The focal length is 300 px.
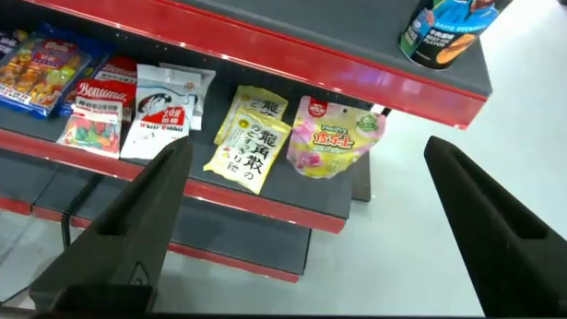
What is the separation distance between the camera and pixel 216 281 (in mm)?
1018

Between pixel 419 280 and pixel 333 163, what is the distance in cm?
79.6

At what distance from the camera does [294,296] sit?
3.433 feet

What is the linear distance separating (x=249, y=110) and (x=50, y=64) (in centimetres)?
45.5

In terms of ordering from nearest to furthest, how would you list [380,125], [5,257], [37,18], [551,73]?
1. [380,125]
2. [37,18]
3. [5,257]
4. [551,73]

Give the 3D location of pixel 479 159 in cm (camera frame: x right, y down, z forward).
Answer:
(98.0, 0.3, 149.6)

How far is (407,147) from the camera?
1432mm

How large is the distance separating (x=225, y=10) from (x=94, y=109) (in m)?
0.495

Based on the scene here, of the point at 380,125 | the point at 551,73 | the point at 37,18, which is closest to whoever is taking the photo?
the point at 380,125

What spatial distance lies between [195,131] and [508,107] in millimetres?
1763

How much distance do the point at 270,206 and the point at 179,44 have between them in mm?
426

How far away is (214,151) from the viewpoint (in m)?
0.684

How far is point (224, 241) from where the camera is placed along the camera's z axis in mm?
999

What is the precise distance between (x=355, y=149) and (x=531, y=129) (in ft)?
5.229

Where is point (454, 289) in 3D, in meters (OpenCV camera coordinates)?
(0.669, 0.509, 1.171)

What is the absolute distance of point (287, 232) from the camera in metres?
1.058

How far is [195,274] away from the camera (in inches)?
39.96

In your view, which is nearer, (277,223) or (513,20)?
(277,223)

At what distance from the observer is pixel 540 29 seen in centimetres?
196.5

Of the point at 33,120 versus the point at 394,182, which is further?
the point at 394,182

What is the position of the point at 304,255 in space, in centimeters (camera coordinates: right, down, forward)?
(7.4, 33.1, 103.2)

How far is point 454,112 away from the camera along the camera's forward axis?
32.3cm
